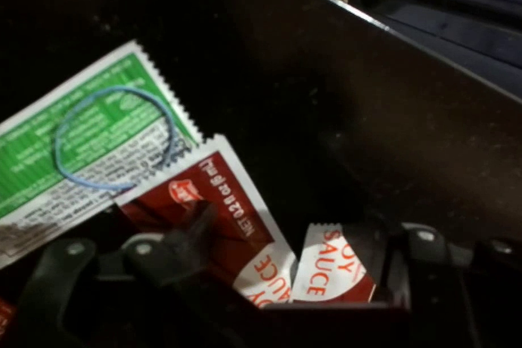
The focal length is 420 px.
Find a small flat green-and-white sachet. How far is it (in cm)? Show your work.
Location: (30, 167)
Edges: (10, 118), (78, 224)
Span in the image = sqrt((78 - 10)**2 + (224 - 118)**2) = 126 px
Actual span ~ 4.4 cm
Distance from the camera = focal length * actual span / span in the image = 420 * 4.4 / 126 = 14.7 cm
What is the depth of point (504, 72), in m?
0.23
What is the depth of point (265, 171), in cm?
15.1
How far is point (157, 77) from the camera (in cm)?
12.7
